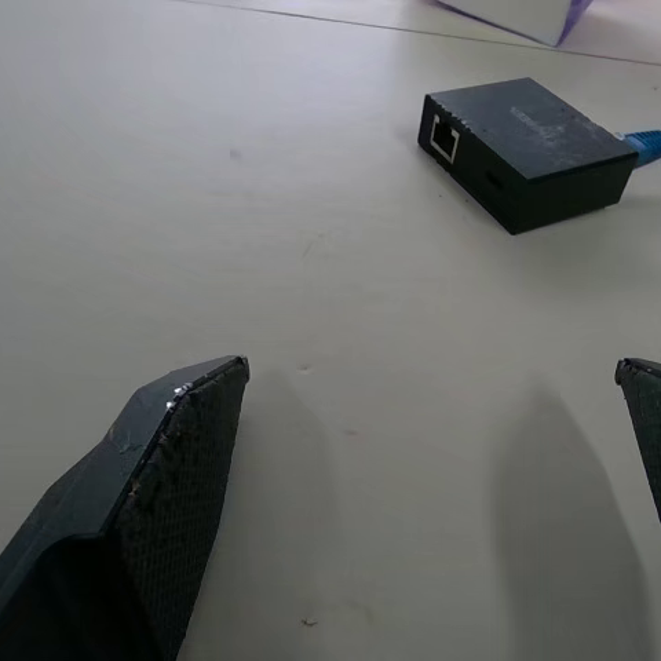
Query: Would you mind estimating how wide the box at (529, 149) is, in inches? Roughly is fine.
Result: approx. 3 inches
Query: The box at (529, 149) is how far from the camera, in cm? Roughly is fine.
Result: approx. 16 centimetres
